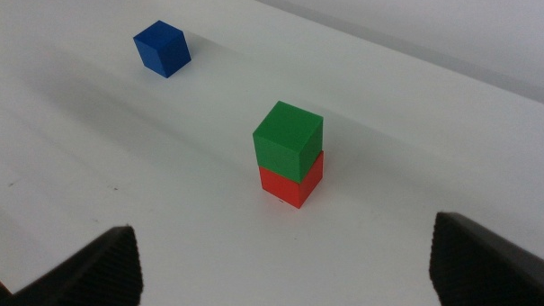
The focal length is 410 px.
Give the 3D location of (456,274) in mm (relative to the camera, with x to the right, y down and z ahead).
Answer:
(47, 31, 104)

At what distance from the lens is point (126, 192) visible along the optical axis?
48.9 centimetres

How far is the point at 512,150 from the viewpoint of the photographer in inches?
19.03

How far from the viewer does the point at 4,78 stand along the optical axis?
628 millimetres

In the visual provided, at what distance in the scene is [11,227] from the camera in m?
0.473

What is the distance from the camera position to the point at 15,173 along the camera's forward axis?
1.700ft

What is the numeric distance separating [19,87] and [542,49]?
2.420 ft

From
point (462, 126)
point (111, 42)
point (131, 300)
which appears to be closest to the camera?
point (131, 300)

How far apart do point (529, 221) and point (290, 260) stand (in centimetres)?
25.1

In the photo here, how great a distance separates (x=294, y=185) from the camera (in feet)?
1.381

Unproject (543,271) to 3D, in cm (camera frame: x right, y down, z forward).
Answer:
(5.5, 2.4, 8.3)

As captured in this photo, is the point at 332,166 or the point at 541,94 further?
the point at 541,94

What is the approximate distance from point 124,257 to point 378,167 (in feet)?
1.334

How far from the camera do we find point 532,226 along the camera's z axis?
1.387ft

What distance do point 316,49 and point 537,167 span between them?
32.7cm

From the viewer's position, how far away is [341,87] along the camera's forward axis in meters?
0.566

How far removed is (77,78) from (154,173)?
0.233 m

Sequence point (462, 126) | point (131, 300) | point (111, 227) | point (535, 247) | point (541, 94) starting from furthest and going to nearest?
point (541, 94), point (462, 126), point (111, 227), point (535, 247), point (131, 300)

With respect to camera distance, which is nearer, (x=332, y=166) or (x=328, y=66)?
(x=332, y=166)

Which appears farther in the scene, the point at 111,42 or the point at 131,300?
the point at 111,42

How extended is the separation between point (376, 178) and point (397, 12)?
300mm

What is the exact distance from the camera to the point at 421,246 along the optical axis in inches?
16.56

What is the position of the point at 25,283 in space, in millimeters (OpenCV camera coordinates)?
(-259, 137, 430)
